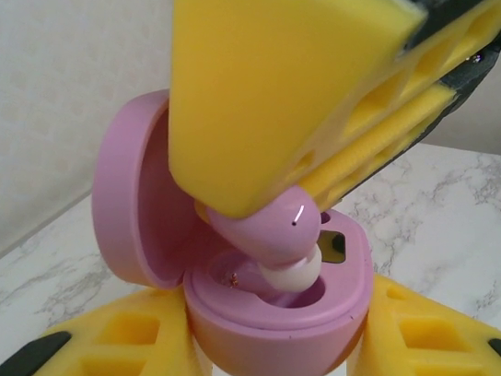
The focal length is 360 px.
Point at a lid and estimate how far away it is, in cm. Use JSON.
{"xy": [145, 217], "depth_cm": 7.4}
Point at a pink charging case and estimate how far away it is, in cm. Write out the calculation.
Pixel: (272, 338)
Edge pixels: (97, 162), (356, 342)
Size in the image = sqrt((356 - 97)**2 + (342 - 162)**2) = 315 px
Physical size ~ 5.5 cm
Depth = focal length * physical size / size in the image = 360 * 5.5 / 315 = 6.3 cm
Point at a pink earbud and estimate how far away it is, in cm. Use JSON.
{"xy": [278, 235], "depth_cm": 5.6}
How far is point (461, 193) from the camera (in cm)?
51.0
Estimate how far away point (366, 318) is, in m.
0.067
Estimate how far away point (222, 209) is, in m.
0.055
